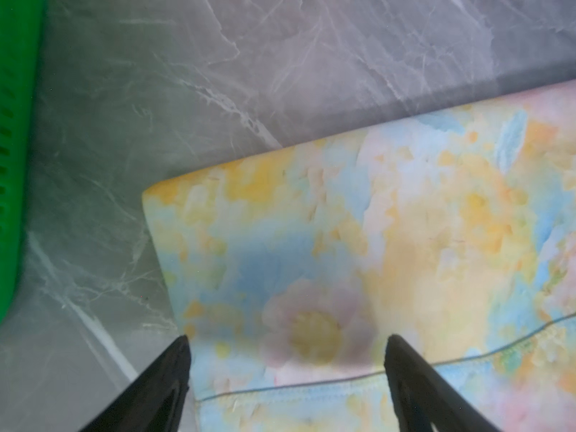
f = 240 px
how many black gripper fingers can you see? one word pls Two
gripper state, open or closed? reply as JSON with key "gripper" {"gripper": "open"}
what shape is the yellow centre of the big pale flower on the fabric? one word Round
Let me know the depth of the spot at column 295, row 96. Reply in plain English. That's 0.122 m.
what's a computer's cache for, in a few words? Fast access to frequently used data
What's the z-distance of the spot at column 383, row 231 from the camera? Reply in plain English. It's roughly 0.113 m from the lens.
Measure the straight-line distance from the spot at column 383, row 231 to the spot at column 295, row 96. Reply in plain English. Close to 0.076 m.
